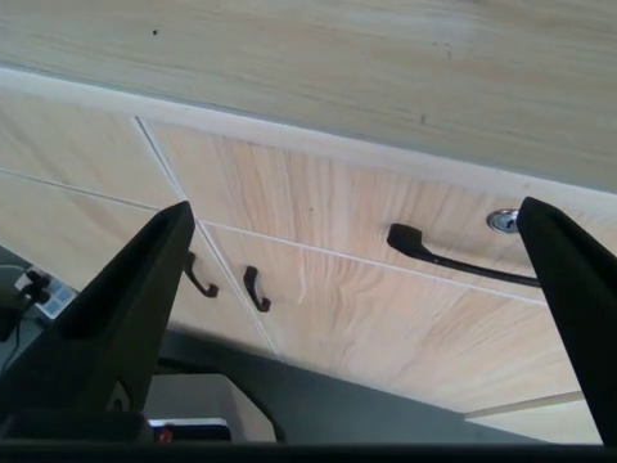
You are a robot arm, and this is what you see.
more remote of the spot at x=125, y=320 and the spot at x=153, y=181 - the spot at x=153, y=181
more remote of the spot at x=163, y=175 and the spot at x=144, y=27 - the spot at x=163, y=175
more remote of the spot at x=41, y=291 and the spot at x=612, y=297 - the spot at x=41, y=291
camera range to the spot at x=203, y=171 - 26.0 centimeters
distance between the spot at x=612, y=297 and the spot at x=163, y=175 - 25.5 centimeters
